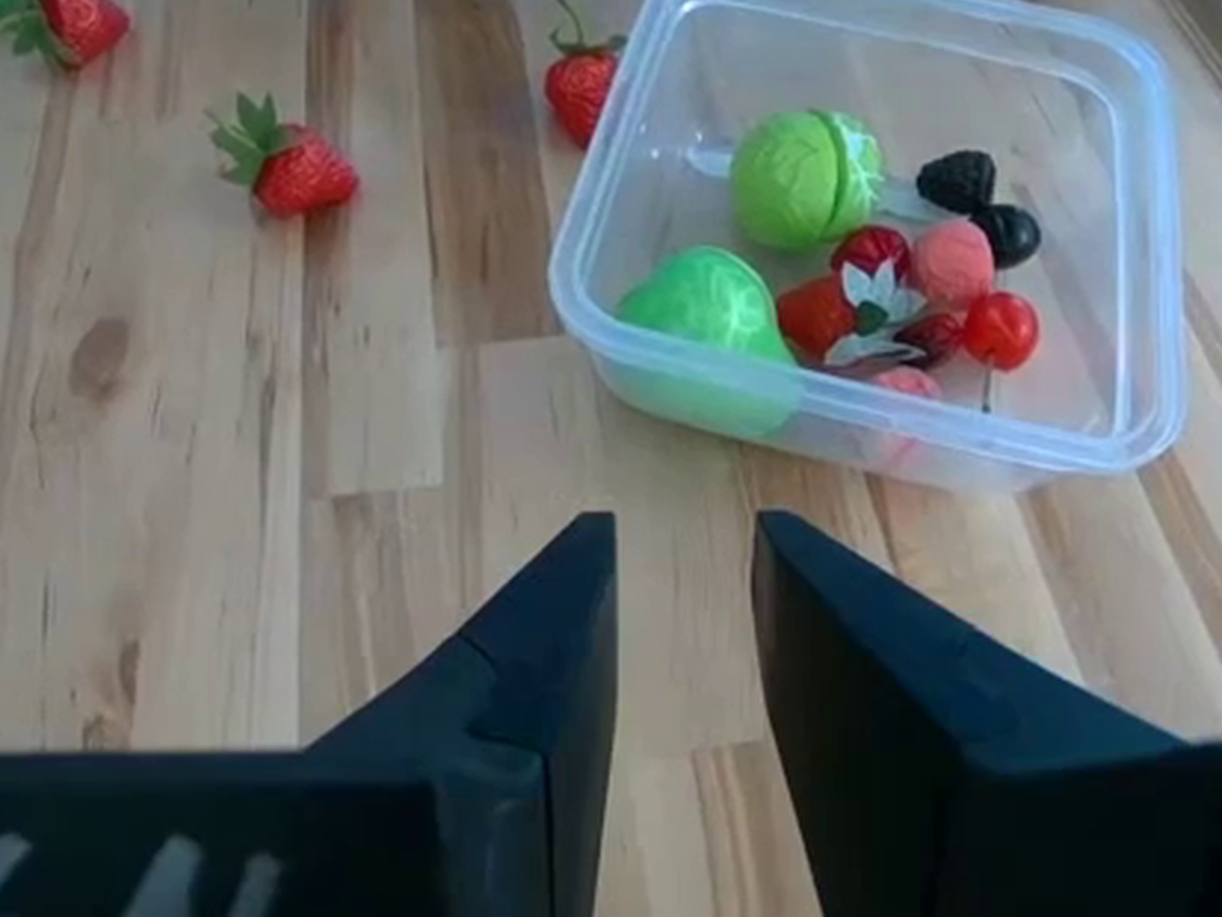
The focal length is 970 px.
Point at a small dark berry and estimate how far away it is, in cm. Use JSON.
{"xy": [960, 176], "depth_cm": 33.6}
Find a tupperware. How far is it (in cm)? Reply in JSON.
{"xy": [776, 31], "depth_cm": 36.0}
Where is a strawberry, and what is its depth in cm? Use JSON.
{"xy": [303, 178], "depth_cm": 32.9}
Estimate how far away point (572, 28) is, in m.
0.39
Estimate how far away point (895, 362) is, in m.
0.32
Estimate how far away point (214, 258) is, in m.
0.33
